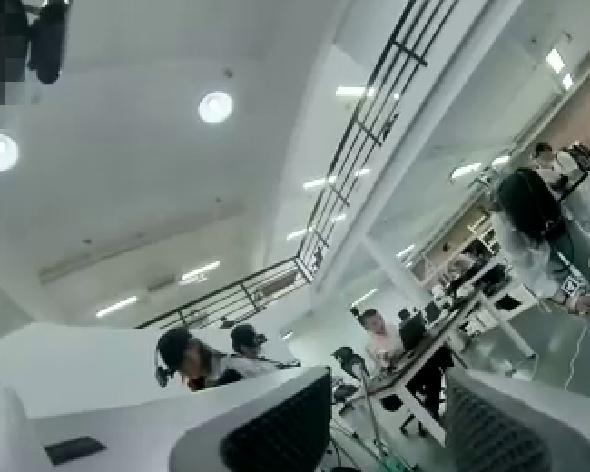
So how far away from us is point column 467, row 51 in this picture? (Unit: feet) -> approx. 6.7 ft
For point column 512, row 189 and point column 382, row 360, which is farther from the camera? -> point column 382, row 360
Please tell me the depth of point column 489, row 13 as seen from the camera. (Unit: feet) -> approx. 5.6 ft
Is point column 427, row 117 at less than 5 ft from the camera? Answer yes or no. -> no
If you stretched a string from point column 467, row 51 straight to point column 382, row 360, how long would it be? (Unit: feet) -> approx. 9.6 ft
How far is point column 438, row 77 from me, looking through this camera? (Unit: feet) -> approx. 7.7 ft
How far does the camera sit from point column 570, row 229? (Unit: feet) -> approx. 2.4 ft
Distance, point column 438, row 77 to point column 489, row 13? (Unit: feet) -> approx. 2.7 ft
